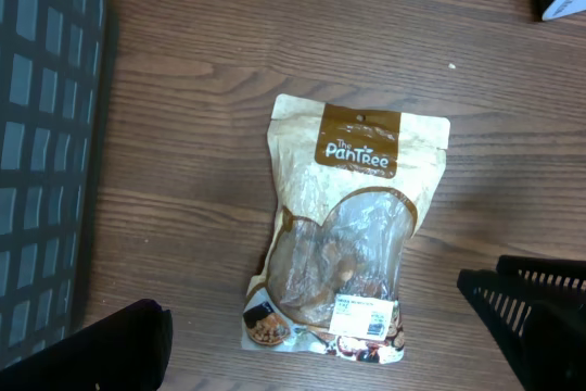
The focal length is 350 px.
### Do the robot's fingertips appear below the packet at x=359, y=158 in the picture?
Yes.

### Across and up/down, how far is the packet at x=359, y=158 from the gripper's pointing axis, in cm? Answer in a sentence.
It's 1.8cm right and 2.9cm down in the gripper's frame.

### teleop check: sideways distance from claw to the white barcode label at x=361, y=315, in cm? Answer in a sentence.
It's 2.0cm right.

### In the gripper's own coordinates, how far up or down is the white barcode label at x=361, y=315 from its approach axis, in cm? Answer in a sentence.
It's 14.7cm down.

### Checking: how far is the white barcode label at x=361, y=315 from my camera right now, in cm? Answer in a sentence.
I'd estimate 29.5cm.

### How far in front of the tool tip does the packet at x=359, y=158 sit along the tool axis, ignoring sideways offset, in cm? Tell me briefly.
About 21.1cm.

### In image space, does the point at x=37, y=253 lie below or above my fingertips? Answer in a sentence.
In the picture, the point at x=37, y=253 is above the fingertips.

